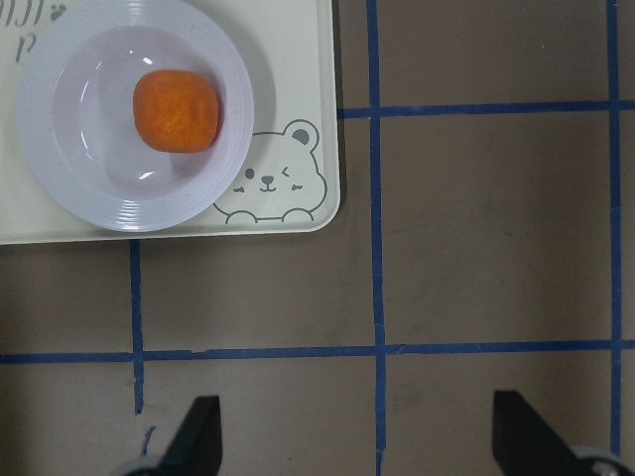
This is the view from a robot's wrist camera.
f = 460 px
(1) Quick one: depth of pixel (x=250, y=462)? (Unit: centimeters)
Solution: 46.8 cm
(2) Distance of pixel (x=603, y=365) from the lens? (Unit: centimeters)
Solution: 46.1 cm
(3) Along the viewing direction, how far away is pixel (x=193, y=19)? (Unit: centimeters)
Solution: 44.5 cm
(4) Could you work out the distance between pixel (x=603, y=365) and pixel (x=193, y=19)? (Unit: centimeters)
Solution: 53.0 cm
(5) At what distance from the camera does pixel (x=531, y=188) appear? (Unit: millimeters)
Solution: 457 mm
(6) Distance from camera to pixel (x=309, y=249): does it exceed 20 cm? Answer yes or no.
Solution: yes
